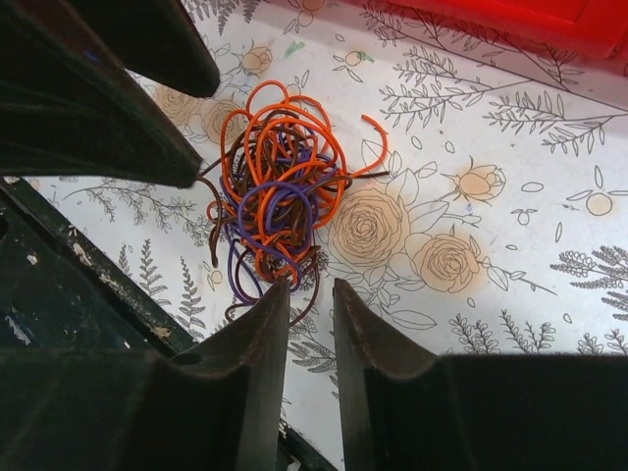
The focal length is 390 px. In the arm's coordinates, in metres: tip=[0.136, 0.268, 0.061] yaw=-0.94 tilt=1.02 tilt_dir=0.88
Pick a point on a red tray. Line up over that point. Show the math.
Red tray: at (590, 28)
Going straight down, the gripper lands at: (346, 287)
Offset right in the image: about 0.100 m
Offset up in the image: about 0.091 m
Image right, in the arm's axes = (cos(yaw), sin(yaw)) = (cos(-0.94), sin(-0.94)) = (0.590, -0.808)
Image up, in the arm's axes = (-sin(yaw), cos(yaw)) = (0.808, 0.590)
Move = offset right * image right + offset up * image up = 0.100 * (0.590, -0.808) + 0.091 * (0.808, 0.590) = (0.133, -0.027) m
Goal = tip + move = (0.136, 0.268) + (0.133, -0.027) = (0.269, 0.241) m
Distance to move = sqrt(0.133^2 + (-0.027)^2) = 0.136 m
Lined up to begin with (within 0.02 m)? 0.136 >= 0.02, so no
